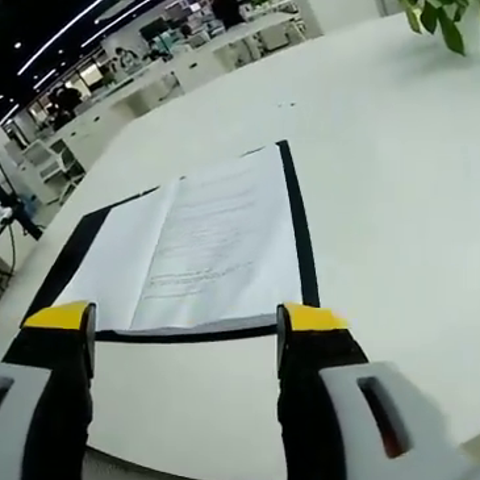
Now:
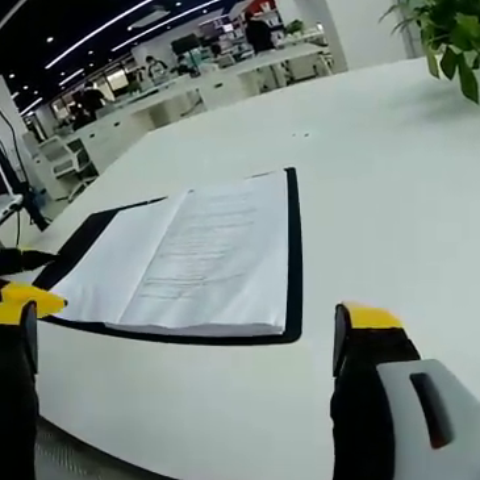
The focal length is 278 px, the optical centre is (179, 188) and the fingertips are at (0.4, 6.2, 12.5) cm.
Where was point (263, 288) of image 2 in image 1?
[275, 273]
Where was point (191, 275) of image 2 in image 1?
[196, 268]
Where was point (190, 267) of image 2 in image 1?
[194, 260]
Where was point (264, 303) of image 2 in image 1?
[279, 289]
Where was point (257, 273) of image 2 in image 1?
[266, 258]
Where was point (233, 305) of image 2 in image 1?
[247, 295]
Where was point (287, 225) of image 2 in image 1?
[288, 202]
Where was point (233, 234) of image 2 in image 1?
[234, 219]
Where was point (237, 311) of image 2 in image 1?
[252, 300]
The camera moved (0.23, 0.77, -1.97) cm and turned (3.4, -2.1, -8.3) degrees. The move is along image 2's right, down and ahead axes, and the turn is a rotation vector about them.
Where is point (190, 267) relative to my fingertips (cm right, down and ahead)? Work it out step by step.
In image 1: (194, 260)
Lens distortion: too large to triangulate
Depth by eye ~ 33.2 cm
Right of the camera ~ 1.2 cm
Down from the camera ~ 9.8 cm
Offset = (right, down, depth) - fingertips = (1.2, 9.8, 33.2) - (0.4, 6.2, 12.5) = (0.8, 3.6, 20.7) cm
Between the fingers? no
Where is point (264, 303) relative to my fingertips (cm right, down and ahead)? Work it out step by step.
In image 1: (279, 289)
Lens distortion: large, but it mostly cancels out here
Without the rotation = (279, 289) rotated by (-3.4, 2.1, 8.3) degrees = (276, 324)
Shift in y = 324 - 303 = 21 px
Pixels from centre = 324 - 188 = 136 px
Depth = (focal length * move down - pixels from centre * move ahead) / shift = (278 * 0.77 - 136 * (-1.97)) / 21 = (214.06 - (-267.92)) / 21 = 481.98 / 21 = 23.0 cm
Right of the camera ~ 7.7 cm
Down from the camera ~ 10.5 cm
Offset = (right, down, depth) - fingertips = (7.7, 10.5, 23.0) - (0.4, 6.2, 12.5) = (7.3, 4.3, 10.5) cm
Between the fingers? no
